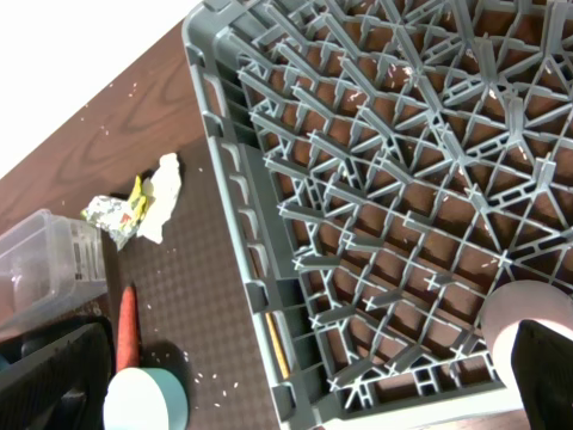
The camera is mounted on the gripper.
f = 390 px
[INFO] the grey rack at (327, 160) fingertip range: 0.350m
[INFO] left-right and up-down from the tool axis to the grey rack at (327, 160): 0.012m right; 0.055m down
